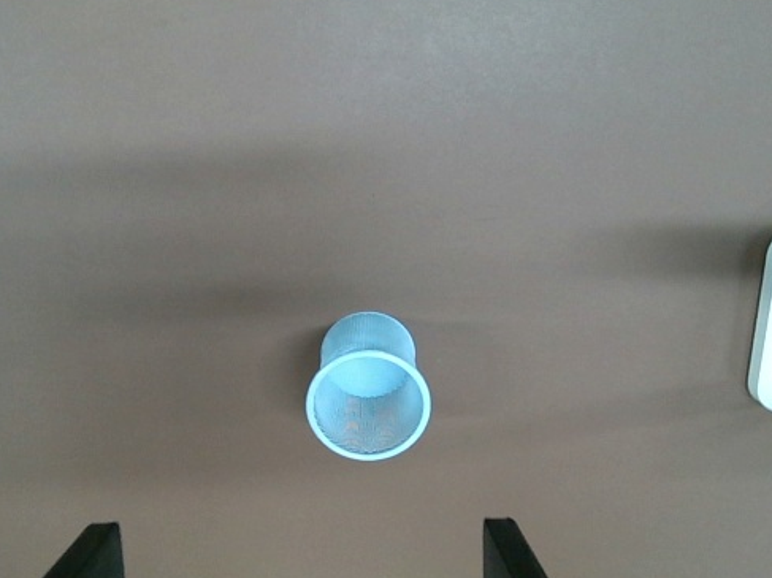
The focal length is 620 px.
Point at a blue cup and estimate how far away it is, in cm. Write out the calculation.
Position in the image: (366, 401)
Edge pixels: (341, 319), (385, 457)
Size in the image = √((385 - 341)² + (457 - 319)²) = 145 px
Real size ≈ 12.0 cm
Distance from the camera = focal length · real size / size in the image = 620 · 12.0 / 145 = 51.3 cm
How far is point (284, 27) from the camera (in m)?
0.45
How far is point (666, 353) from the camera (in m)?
0.53
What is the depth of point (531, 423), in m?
0.56
